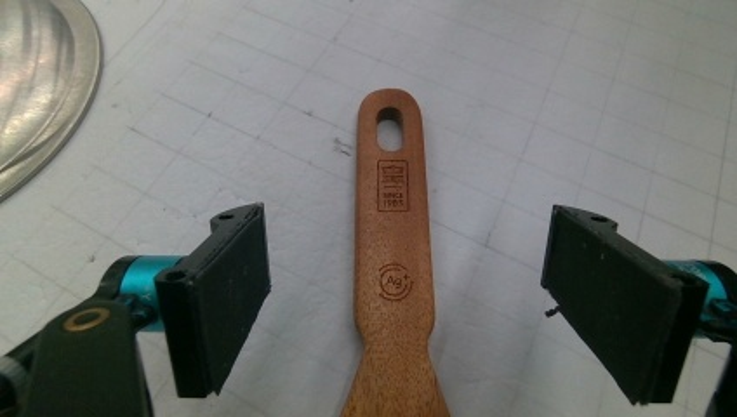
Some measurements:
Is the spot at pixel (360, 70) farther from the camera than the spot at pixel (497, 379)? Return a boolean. True
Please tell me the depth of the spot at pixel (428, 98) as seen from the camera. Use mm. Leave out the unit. 158
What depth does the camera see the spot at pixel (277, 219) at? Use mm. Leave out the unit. 135
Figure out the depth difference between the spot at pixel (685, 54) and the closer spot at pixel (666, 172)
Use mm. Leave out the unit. 25
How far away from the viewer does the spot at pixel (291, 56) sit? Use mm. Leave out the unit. 166
